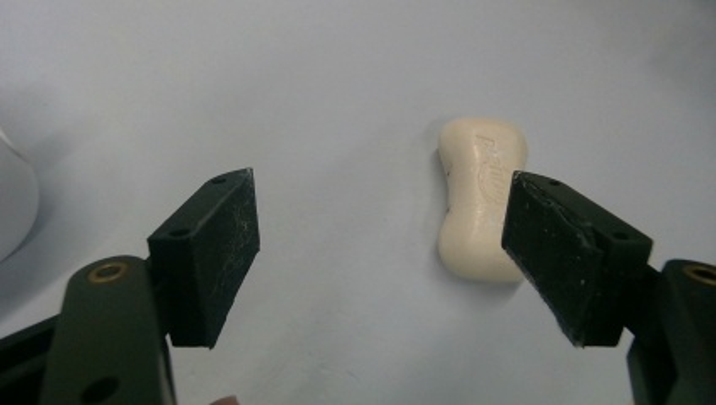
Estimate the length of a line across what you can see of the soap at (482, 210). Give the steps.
Real size: about 8.8 cm
Edge pixels: (482, 118), (482, 280)
Size in pixels = 280 - 118 = 162 px
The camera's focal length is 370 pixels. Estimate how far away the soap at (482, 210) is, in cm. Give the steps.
Depth = focal length * real size / size in pixels = 370 * 8.8 / 162 = 20.1 cm
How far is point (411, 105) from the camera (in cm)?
23.7
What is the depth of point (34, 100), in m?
0.22
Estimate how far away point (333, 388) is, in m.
0.17
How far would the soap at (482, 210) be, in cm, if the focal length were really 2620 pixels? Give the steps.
Depth = focal length * real size / size in pixels = 2620 * 8.8 / 162 = 142.3 cm
